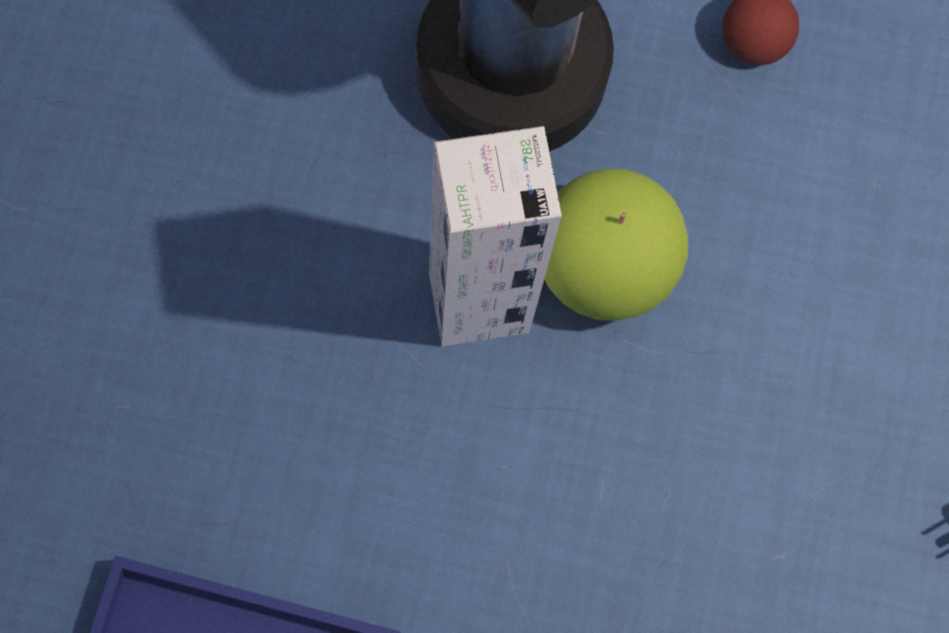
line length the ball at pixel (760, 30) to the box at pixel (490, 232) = 9.8 inches
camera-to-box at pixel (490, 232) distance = 24.0 inches
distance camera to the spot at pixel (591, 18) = 30.9 inches
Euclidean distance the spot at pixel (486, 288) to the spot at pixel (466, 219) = 3.4 inches
